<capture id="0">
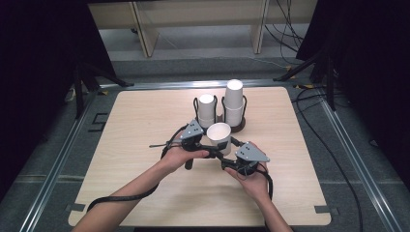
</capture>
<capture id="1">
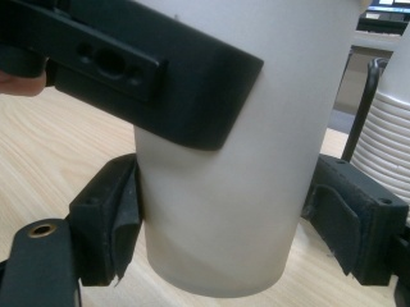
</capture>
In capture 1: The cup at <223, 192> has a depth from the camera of seven centimetres.
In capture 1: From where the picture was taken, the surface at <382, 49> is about one hundred thirty-six centimetres away.
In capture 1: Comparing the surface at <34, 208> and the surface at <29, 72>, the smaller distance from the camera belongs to the surface at <29, 72>.
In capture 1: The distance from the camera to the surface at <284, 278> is eighteen centimetres.
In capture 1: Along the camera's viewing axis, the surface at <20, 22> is five centimetres out.
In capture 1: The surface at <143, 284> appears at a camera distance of seventeen centimetres.
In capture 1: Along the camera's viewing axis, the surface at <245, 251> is eight centimetres out.
